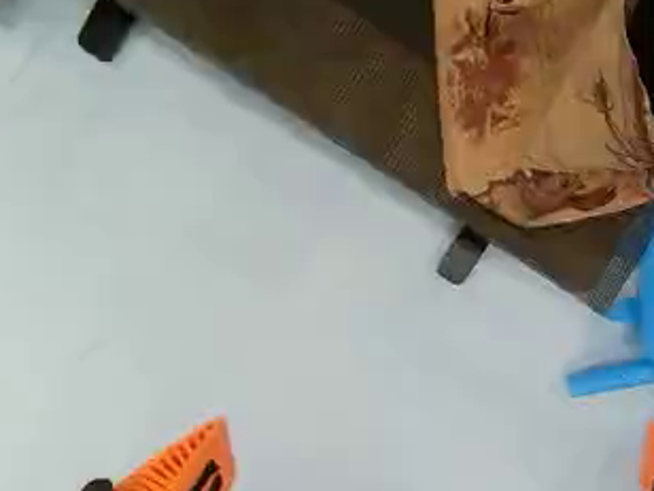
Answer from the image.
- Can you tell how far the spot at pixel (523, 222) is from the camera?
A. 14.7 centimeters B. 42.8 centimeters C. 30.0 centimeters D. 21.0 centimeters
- B
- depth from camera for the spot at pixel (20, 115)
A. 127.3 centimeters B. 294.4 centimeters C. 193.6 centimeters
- A
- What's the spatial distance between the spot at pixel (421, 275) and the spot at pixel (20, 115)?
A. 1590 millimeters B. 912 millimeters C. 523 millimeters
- B
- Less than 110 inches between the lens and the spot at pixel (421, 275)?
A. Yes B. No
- A
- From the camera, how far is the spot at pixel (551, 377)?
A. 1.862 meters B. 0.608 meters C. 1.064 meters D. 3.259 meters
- C
